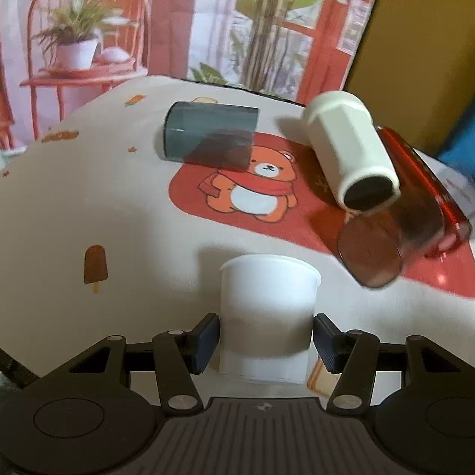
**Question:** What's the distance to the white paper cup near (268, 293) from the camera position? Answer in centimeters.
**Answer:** 13.5 cm

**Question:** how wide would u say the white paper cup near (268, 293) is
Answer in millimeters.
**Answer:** 49 mm

